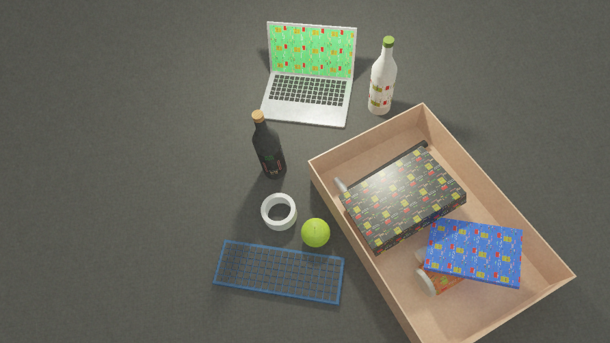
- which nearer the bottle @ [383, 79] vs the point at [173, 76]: The bottle @ [383, 79]
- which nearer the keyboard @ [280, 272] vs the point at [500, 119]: The keyboard @ [280, 272]
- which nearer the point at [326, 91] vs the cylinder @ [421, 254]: The cylinder @ [421, 254]
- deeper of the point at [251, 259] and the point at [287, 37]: The point at [287, 37]
